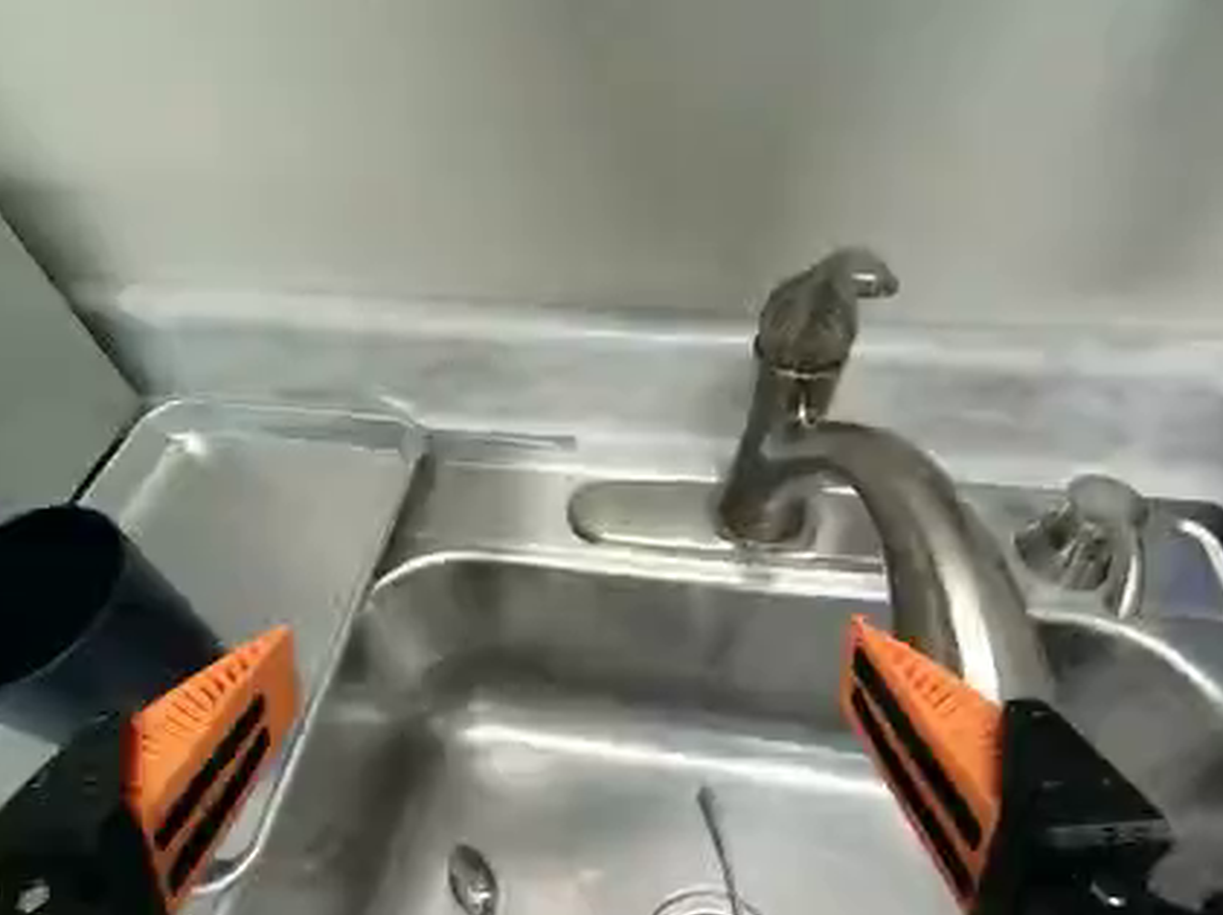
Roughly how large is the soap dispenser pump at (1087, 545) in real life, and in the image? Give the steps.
Physical span ≈ 7.8 cm
Endpoints: (1063, 594), (1119, 483)
Span in pixels = sqrt((1119 - 1063)^2 + (594 - 483)^2) = 124 px
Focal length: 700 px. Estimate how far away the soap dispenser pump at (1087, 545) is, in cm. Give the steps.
Depth = focal length * physical span / span in pixels = 700 * 7.8 / 124 = 44.0 cm
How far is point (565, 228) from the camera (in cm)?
44.8
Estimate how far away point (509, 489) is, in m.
0.52
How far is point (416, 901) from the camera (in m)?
0.52
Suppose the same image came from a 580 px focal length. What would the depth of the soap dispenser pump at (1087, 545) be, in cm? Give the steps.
Depth = focal length * physical span / span in pixels = 580 * 7.8 / 124 = 36.5 cm
